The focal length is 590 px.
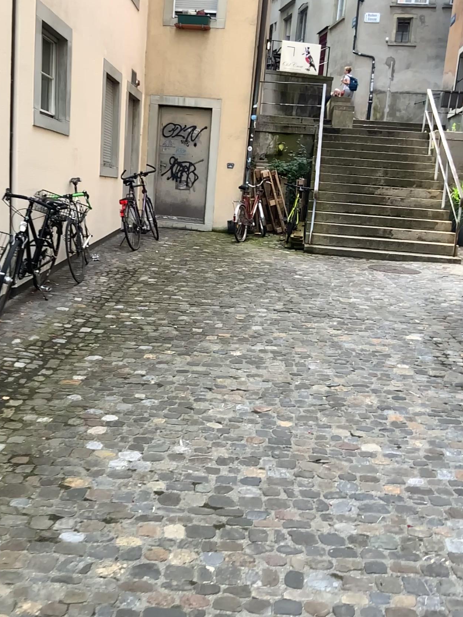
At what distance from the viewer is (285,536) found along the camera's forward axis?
241cm

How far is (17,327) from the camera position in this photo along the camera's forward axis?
4.67 metres

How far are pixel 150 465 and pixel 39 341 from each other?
6.36 ft

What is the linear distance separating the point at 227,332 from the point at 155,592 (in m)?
2.98

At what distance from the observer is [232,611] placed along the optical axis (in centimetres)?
202

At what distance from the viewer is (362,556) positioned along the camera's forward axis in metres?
2.32

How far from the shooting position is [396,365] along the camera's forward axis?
4.38 m

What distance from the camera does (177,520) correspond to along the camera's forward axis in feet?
8.09

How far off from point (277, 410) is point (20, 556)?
1.73 metres

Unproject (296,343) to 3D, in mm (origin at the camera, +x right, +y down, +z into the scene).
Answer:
(526, 285, 4759)

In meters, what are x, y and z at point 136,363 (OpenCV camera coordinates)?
(-0.67, 0.39, 4.15)

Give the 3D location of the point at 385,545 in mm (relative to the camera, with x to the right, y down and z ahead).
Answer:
(616, 951, 2390)

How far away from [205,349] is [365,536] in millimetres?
2301

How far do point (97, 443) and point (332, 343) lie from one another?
2352mm

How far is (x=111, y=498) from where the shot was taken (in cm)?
259

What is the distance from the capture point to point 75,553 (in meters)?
2.25

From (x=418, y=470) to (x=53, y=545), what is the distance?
1.76 metres

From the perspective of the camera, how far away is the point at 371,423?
11.3 ft
